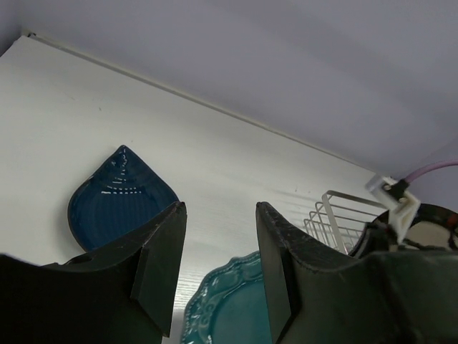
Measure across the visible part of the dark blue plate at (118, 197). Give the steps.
Real size ~ 16.3 cm
Edge pixels: (78, 244), (152, 170)
Size in pixels = sqrt((152 - 78)**2 + (244 - 170)**2) = 105 px
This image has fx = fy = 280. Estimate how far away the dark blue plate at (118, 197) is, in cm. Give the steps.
Depth = focal length * real size / size in pixels = 280 * 16.3 / 105 = 43.5 cm
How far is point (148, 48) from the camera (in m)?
0.649
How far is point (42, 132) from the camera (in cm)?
44.6
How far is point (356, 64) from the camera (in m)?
0.701
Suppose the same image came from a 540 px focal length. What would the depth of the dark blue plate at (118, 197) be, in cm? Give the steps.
Depth = focal length * real size / size in pixels = 540 * 16.3 / 105 = 83.8 cm
